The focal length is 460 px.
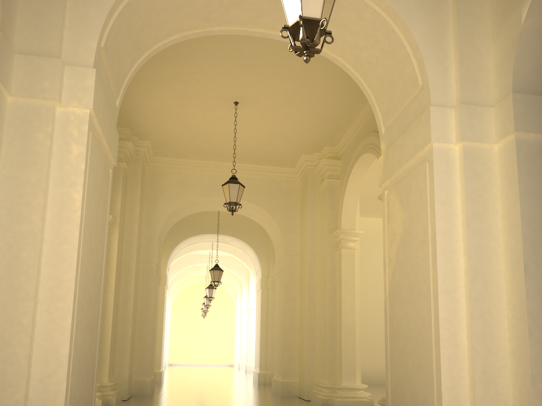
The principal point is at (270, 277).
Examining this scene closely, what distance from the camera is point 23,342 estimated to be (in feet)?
13.2

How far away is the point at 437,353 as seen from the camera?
480cm

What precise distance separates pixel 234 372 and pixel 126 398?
1449 centimetres

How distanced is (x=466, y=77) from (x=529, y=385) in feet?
11.0

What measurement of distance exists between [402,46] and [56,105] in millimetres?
3924

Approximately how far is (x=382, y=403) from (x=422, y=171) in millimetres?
4103

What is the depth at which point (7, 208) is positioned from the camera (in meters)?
4.16

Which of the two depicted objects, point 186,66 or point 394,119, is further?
point 186,66

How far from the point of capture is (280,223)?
13579mm

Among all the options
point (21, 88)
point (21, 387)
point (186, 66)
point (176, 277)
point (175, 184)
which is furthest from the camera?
point (176, 277)

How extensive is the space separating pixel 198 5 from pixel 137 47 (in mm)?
915

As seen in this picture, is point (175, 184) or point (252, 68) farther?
point (175, 184)

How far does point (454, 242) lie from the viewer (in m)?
4.96

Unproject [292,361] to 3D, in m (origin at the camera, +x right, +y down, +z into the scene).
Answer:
(0.62, 2.39, 13.03)

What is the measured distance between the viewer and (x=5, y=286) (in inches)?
160

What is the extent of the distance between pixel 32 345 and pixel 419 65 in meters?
5.03

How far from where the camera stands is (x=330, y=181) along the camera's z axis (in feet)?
39.7

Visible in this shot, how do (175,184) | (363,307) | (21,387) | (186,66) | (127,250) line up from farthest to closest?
(363,307) → (175,184) → (127,250) → (186,66) → (21,387)

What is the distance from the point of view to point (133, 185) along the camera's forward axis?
1203cm

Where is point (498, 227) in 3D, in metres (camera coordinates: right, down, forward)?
(2.43, -0.53, 4.96)

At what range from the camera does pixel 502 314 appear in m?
4.82

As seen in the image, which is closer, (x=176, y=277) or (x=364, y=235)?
(x=364, y=235)

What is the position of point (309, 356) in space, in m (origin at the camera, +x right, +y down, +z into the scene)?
(1.02, 2.09, 12.12)
